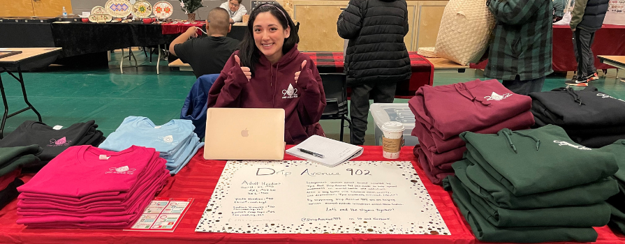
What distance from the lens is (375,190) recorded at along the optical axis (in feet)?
4.16

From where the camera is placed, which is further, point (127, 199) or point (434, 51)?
point (434, 51)

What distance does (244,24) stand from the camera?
666 centimetres

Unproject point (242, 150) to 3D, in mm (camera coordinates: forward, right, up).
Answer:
(1499, -262, -109)

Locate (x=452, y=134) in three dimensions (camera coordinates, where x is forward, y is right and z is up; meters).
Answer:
(1.24, 0.43, -0.04)

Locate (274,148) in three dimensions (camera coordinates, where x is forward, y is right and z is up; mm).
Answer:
(1493, -143, -100)

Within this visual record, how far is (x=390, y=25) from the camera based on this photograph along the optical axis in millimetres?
2887

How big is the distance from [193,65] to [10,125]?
227 cm

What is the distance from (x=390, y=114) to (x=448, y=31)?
845mm

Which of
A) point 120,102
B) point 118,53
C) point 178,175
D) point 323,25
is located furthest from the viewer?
point 118,53

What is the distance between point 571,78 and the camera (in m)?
6.39

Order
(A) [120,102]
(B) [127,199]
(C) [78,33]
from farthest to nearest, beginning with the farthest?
(C) [78,33] > (A) [120,102] > (B) [127,199]

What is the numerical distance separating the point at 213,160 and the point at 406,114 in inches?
50.2

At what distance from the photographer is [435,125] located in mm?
1268

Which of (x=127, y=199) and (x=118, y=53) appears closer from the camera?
(x=127, y=199)

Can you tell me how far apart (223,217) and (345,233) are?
1.14 ft

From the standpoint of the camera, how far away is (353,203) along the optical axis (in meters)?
1.19

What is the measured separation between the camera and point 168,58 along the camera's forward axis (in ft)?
25.0

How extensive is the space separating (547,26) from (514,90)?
45 centimetres

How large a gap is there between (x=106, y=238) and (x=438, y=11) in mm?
7816

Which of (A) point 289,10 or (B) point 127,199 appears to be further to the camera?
(A) point 289,10

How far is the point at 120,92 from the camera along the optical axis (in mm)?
5508

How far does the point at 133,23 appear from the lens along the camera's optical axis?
6.82m
